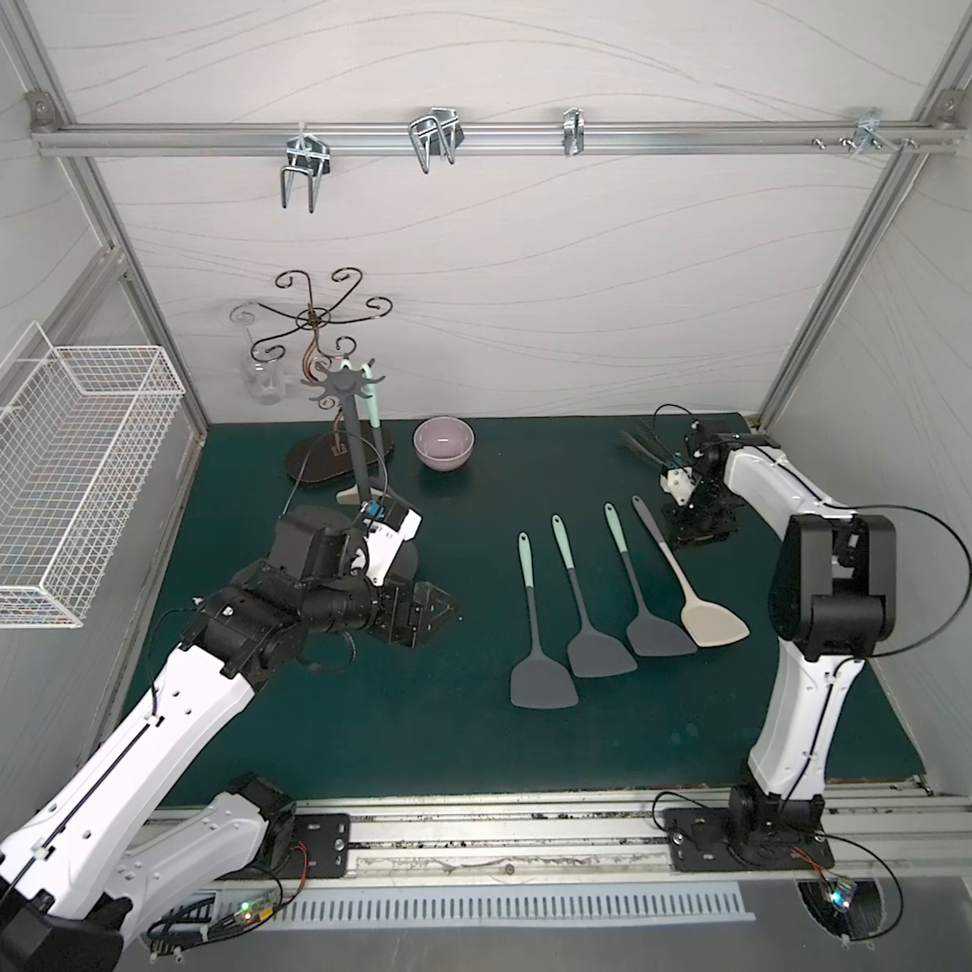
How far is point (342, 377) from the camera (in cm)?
72.6
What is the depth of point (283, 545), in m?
0.54
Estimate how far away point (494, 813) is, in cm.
78.7
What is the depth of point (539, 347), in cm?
118.9
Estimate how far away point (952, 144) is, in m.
0.81
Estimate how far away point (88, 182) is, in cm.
86.1
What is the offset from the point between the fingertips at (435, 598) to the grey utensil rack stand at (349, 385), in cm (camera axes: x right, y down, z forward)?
-10.4, -25.6, 0.8
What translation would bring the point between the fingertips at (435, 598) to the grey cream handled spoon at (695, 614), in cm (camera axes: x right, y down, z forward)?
40.8, 7.6, 24.6
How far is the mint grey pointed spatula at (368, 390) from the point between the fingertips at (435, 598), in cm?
27.4
